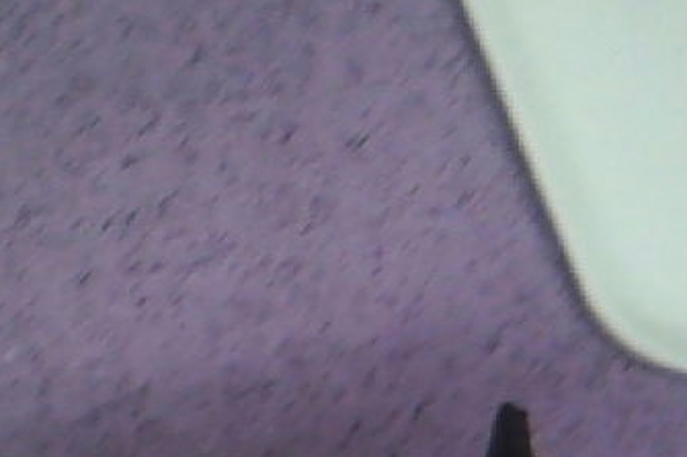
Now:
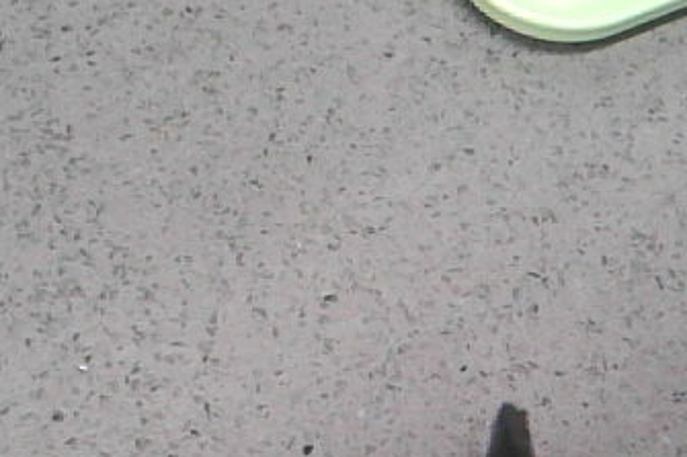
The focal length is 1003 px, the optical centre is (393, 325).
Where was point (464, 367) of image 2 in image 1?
out of view
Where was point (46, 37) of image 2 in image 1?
[133, 273]
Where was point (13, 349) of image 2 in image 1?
out of view
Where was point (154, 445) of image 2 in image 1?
out of view
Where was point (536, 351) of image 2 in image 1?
out of view
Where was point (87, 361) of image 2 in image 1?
out of view
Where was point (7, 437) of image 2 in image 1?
out of view
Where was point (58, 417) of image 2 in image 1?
out of view
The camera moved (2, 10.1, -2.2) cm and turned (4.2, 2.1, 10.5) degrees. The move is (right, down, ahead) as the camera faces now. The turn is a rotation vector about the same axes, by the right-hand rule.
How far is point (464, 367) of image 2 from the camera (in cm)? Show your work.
Same point in image 1: out of view, so can't triangulate
Estimated depth: about 25.4 cm
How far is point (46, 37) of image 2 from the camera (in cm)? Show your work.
Same point in image 1: (133, 273)
Lens distortion: small
Corrected for the turn = (133, 273) rotated by (-4.2, -2.1, -10.5) degrees = (95, 398)
Disparity in y = 398 - 37 = 361 px
Pixels from centre = 398 - 325 = 73 px
Depth = (focal length * move down - pixels from centre * move ahead) / disparity = (1003 * 10.1 - 73 * (-2.2)) / 361 = (10130.3 - (-160.6)) / 361 = 10290.9 / 361 = 28.5 cm
